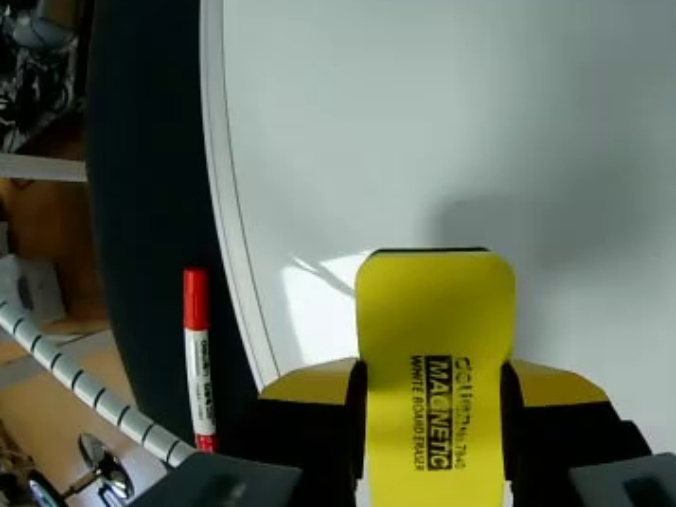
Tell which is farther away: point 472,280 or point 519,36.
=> point 519,36
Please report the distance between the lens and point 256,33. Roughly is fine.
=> 21 cm
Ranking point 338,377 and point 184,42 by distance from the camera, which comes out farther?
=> point 184,42
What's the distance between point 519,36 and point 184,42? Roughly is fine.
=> 21 cm
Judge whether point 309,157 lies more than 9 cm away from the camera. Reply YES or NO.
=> YES
